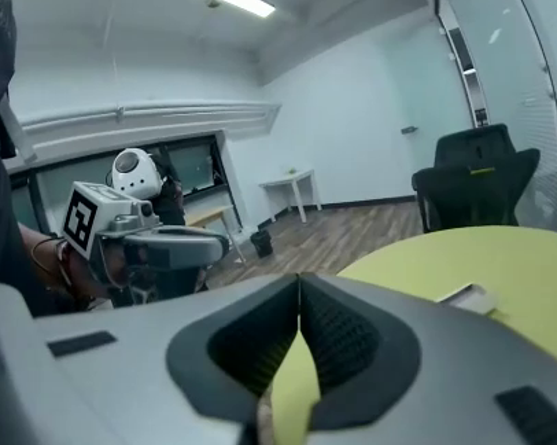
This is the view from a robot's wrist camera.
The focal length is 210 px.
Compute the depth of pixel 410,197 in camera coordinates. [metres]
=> 2.530 metres
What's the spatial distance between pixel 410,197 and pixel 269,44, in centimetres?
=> 359.4 centimetres
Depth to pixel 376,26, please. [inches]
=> 68.5 inches
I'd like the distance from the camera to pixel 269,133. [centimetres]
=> 367.7 centimetres
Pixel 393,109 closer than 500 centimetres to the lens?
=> yep
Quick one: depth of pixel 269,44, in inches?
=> 112.6 inches
